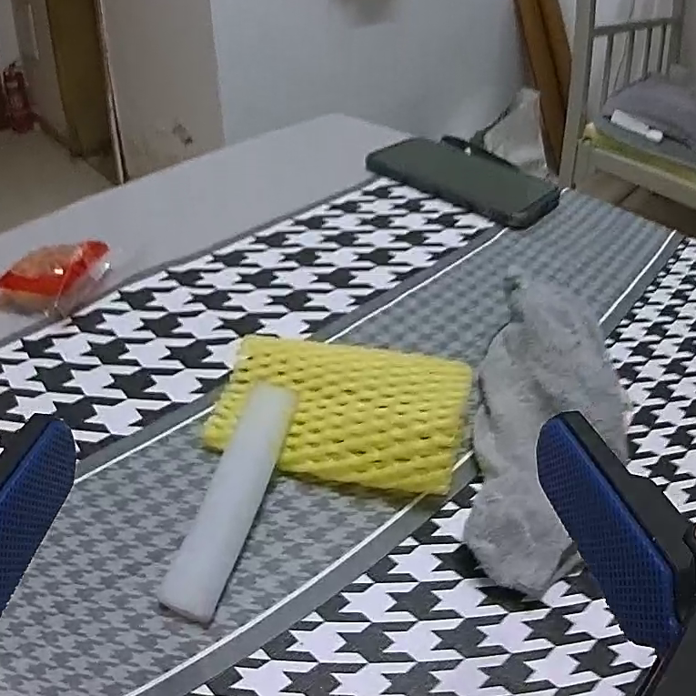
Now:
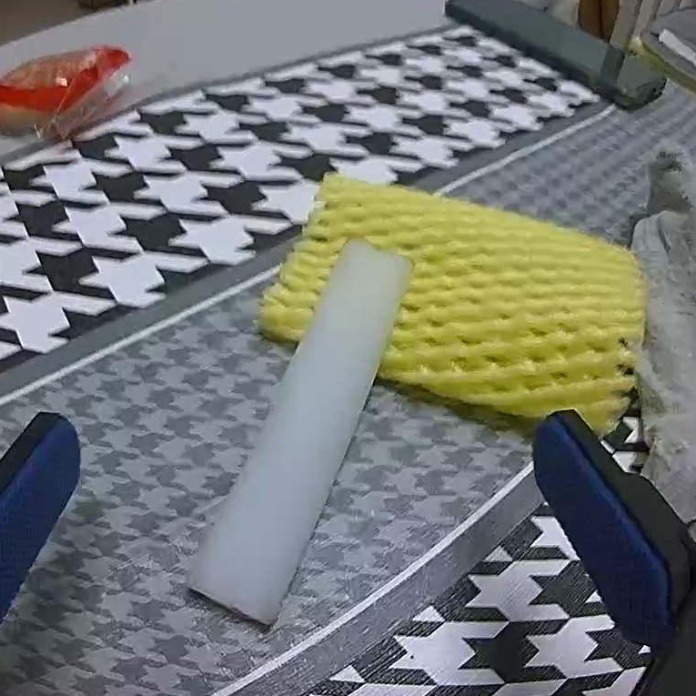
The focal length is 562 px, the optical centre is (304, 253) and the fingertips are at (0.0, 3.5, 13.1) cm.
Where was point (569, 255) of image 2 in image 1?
[409, 374]
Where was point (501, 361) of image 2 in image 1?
[358, 452]
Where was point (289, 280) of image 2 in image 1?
[221, 411]
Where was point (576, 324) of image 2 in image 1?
[407, 422]
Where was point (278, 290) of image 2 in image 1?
[214, 418]
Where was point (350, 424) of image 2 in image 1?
[256, 498]
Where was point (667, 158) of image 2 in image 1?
[510, 281]
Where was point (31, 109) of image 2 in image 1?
[37, 294]
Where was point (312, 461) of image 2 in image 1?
[229, 522]
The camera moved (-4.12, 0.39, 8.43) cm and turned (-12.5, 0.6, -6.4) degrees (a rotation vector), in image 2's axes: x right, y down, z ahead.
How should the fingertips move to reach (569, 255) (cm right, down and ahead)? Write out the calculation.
In image 1: (409, 374)
Lens distortion: too large to triangulate
Depth: about 15.8 cm
Right of the camera: about 8.1 cm
Down from the camera: about 0.0 cm
Offset = (right, down, depth) - fingertips = (8.1, 0.0, 15.8) - (0.0, 3.5, 13.1) = (8.1, -3.5, 2.7) cm
Between the fingers? no
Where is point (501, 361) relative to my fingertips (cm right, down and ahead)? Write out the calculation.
In image 1: (358, 452)
Lens distortion: small
With the camera's turn undone = (358, 452) rotated by (12.5, -0.6, 6.4) degrees = (335, 326)
Parallax in x = 335 - 501 = -166 px
Pixels from centre = 335 - 304 = 31 px
Depth = (focal length * move right - pixels from centre * move ahead) / parallax = (562 * (-4.12) - 31 * 8.43) / (-166) = (-2315.44 - 261.33) / (-166) = -2576.77 / (-166) = 15.5 cm
Right of the camera: about 5.8 cm
Down from the camera: about 3.1 cm
Offset = (right, down, depth) - fingertips = (5.8, 3.1, 15.5) - (0.0, 3.5, 13.1) = (5.8, -0.4, 2.4) cm
Between the fingers? no
